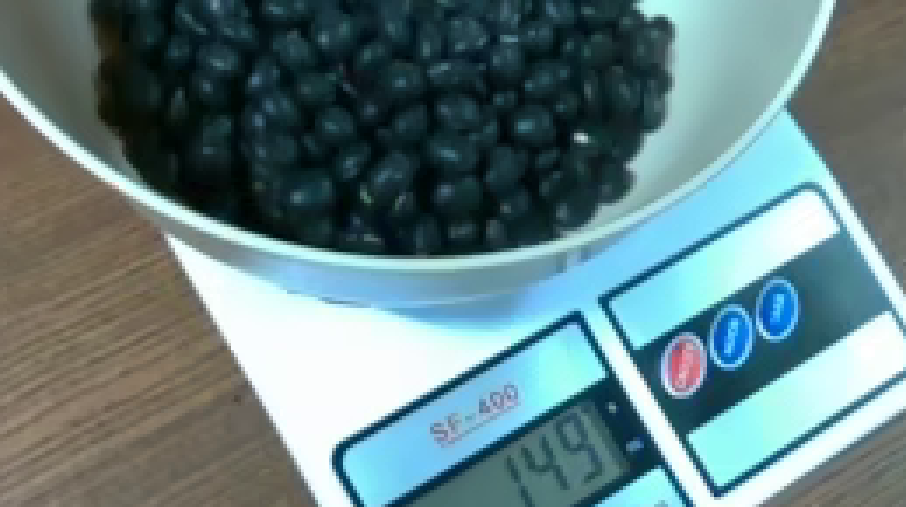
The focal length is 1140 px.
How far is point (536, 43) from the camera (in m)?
0.25
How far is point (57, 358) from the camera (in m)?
0.27
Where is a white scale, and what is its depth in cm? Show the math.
Pixel: (540, 431)
Edge pixels: (309, 477), (825, 167)
Size in pixels = √((825 - 309)² + (477 - 167)²) = 602 px
Physical size ≈ 15.0 cm
Distance from the camera = focal length × physical size / size in pixels = 1140 × 15.0 / 602 = 28.4 cm
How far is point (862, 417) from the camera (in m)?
0.28
